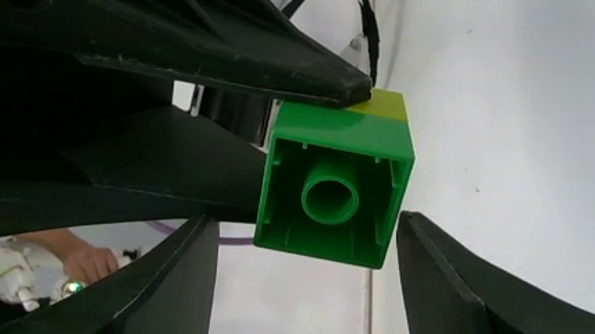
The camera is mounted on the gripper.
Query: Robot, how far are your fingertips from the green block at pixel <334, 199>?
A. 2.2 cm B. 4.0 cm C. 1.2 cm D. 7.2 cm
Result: A.
